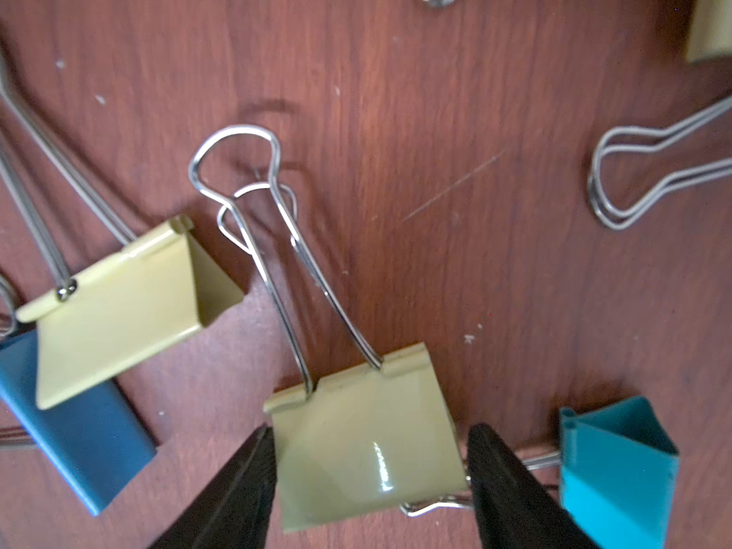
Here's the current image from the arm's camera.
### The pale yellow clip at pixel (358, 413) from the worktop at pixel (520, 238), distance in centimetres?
~6.2 centimetres.

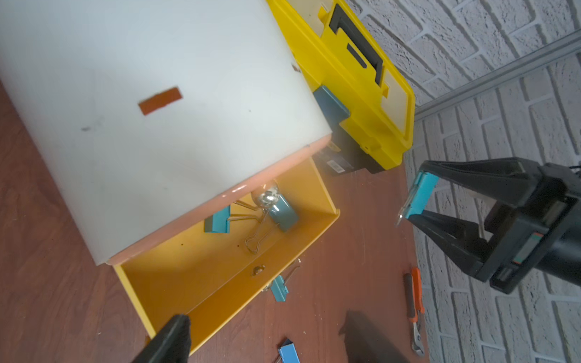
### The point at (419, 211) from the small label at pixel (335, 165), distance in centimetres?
~26.3 centimetres.

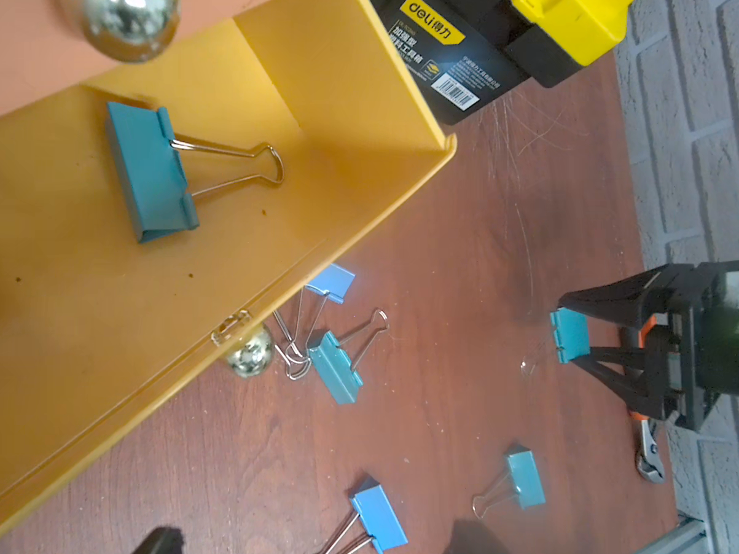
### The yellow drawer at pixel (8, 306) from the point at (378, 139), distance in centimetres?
~16.8 centimetres.

